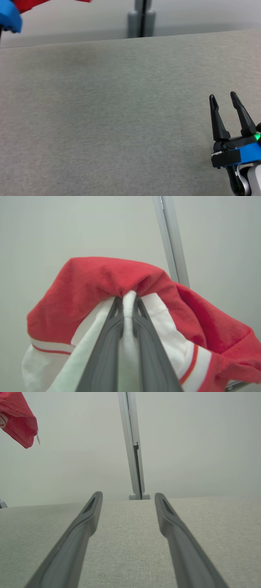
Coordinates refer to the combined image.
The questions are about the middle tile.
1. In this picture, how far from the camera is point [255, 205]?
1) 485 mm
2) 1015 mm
1) 485 mm
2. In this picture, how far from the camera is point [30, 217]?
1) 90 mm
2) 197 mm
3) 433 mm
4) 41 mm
3) 433 mm
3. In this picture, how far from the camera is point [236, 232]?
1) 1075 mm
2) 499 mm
2) 499 mm
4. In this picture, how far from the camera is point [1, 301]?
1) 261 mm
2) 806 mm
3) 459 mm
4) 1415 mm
3) 459 mm
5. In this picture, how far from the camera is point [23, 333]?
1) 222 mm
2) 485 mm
2) 485 mm
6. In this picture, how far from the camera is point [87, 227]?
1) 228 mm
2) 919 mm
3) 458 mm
3) 458 mm
